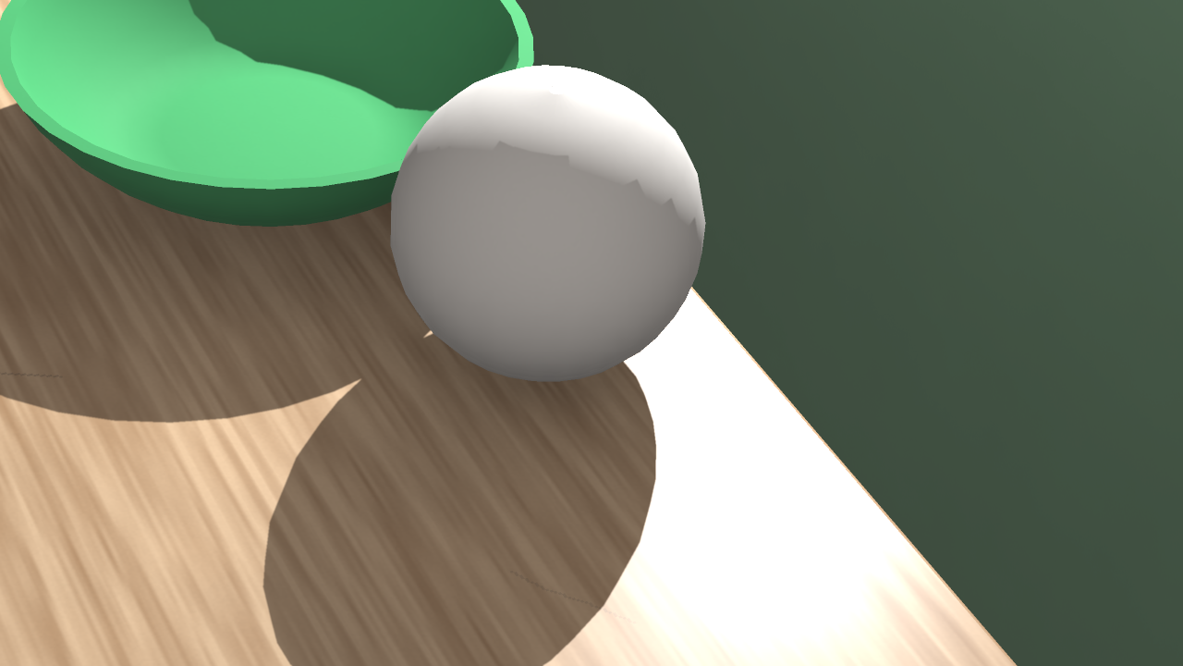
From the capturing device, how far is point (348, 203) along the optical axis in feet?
1.50

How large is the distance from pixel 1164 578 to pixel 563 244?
49.1 centimetres

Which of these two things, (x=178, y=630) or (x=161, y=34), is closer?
(x=178, y=630)

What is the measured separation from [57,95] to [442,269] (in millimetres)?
112

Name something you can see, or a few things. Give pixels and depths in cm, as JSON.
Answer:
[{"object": "ball", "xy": [547, 223], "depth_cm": 41.0}]

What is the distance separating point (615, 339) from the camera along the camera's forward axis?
424 mm

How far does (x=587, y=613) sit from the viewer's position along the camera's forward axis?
401mm

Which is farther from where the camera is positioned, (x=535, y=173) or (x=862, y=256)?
(x=862, y=256)

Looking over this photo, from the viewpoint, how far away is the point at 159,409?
434 mm

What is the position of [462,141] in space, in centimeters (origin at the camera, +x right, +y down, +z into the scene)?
(-2.2, -3.3, 41.8)

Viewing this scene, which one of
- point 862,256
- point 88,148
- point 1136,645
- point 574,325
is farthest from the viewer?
point 862,256

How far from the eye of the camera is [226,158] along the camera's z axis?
0.49m

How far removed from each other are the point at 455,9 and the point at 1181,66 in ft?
1.11

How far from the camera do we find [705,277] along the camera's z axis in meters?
1.11

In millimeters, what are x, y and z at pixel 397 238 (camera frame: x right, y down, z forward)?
(-34, -17, 428)

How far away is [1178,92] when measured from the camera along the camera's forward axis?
77.9 cm

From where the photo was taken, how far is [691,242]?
42.7cm

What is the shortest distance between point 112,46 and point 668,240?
0.15m
